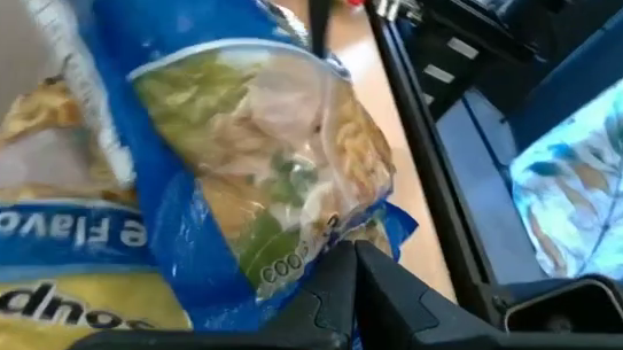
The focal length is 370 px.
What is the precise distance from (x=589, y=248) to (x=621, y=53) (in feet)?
3.845

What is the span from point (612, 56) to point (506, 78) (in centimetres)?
72.4

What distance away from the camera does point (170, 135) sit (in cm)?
10.3

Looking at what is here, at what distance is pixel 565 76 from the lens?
246.1cm

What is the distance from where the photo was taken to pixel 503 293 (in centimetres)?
17.6

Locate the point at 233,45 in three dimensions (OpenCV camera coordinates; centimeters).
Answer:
(-2.1, -3.6, 10.4)

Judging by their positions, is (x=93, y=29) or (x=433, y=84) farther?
(x=433, y=84)

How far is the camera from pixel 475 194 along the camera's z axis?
1991 mm

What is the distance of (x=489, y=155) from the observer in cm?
239.1

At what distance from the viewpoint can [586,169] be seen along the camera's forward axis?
192.8cm

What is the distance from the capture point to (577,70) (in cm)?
237.2

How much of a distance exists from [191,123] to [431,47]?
0.476 metres

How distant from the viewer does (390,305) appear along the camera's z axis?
0.067 meters

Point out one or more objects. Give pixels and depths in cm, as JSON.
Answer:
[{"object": "blue packet", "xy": [257, 152], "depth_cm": 10.1}]

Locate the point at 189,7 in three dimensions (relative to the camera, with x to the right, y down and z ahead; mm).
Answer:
(-34, -47, 106)

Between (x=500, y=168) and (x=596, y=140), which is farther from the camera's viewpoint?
(x=500, y=168)

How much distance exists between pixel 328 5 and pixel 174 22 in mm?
49

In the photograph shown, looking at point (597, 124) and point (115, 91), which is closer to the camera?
point (115, 91)
